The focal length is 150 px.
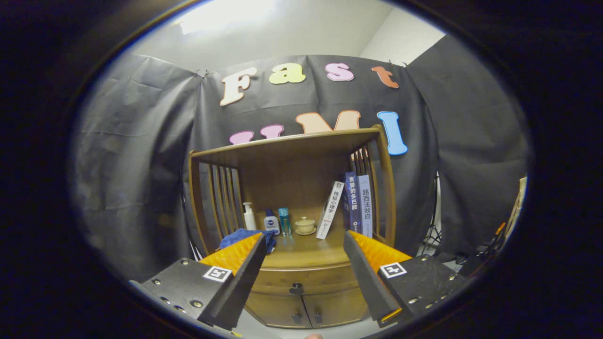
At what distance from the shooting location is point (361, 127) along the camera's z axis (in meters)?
0.752

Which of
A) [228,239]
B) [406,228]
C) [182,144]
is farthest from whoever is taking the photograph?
[406,228]

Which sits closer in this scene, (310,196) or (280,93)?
(310,196)

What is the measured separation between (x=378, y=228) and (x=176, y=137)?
41.21 inches

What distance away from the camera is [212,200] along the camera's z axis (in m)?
0.445

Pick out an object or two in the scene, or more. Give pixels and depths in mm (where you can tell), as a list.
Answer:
- blue cloth [243,234]
- small blue-capped bottle [270,221]: 614 mm
- small dark knob [297,286]
- lidded cup [305,225]: 570 mm
- white pump bottle [248,216]: 606 mm

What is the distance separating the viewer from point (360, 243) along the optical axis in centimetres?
11.5

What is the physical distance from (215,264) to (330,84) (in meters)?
1.024

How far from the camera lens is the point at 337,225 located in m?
0.663

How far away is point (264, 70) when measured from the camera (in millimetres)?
807

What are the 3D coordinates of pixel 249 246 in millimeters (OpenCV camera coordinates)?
(-46, 67, 111)

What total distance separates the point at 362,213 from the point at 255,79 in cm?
106.8

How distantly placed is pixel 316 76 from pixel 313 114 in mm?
369

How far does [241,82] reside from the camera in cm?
79.6

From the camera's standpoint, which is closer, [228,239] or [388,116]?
[228,239]

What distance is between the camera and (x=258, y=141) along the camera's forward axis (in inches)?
14.11

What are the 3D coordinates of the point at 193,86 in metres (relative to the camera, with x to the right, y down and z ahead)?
(-0.820, -0.756, 0.706)

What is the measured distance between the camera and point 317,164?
2.297 ft
